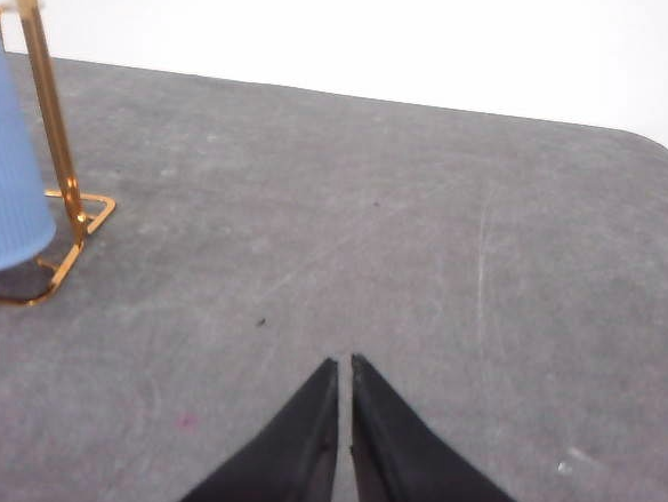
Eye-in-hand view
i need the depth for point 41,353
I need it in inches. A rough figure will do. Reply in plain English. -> Point 41,353 has a depth from the camera of 11in.
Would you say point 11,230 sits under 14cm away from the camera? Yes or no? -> no
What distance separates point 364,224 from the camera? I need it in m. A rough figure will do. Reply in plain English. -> The camera is separated from point 364,224 by 0.42m.
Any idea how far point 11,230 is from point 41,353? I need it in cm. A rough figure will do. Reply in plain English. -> The distance separating point 11,230 and point 41,353 is roughly 7cm.
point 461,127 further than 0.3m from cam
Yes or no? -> yes
